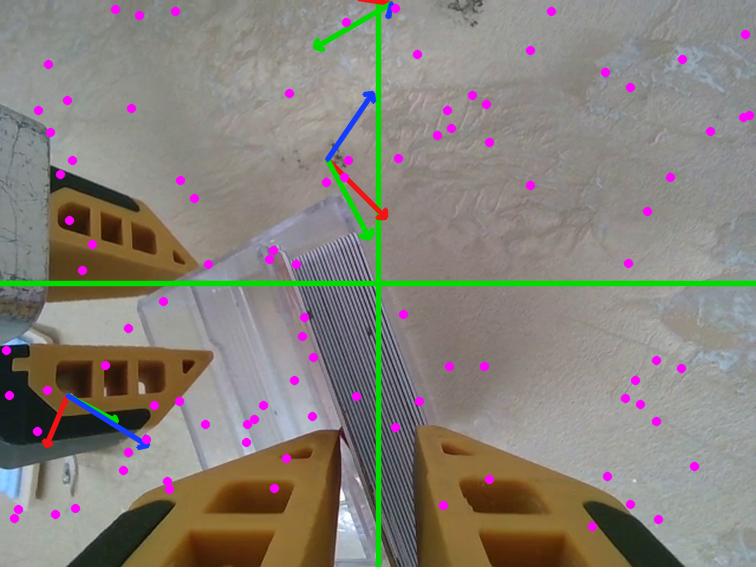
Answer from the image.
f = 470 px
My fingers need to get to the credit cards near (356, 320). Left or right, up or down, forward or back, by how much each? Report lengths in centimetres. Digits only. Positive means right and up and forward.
(-0.5, 1.6, 2.2)
